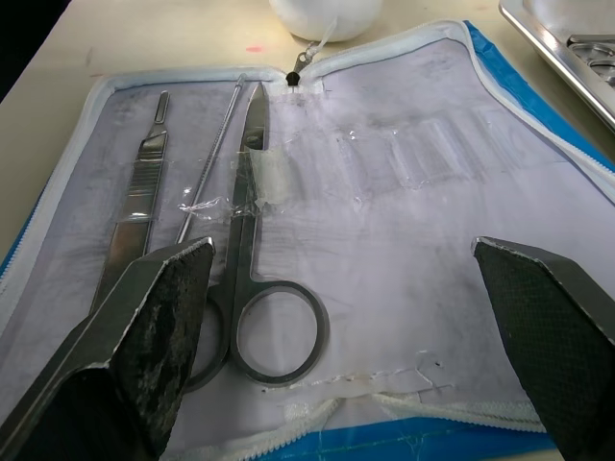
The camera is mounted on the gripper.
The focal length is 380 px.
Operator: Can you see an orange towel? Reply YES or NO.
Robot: NO
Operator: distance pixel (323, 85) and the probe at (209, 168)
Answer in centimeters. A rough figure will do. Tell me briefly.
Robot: Roughly 6 centimetres.
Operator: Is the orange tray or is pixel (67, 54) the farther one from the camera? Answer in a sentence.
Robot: This photo doesn't show any orange tray.
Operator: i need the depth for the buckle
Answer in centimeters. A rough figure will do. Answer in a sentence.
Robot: I can't find the buckle in this picture.
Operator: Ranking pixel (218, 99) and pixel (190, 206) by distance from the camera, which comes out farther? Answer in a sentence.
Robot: The more distant is pixel (218, 99).
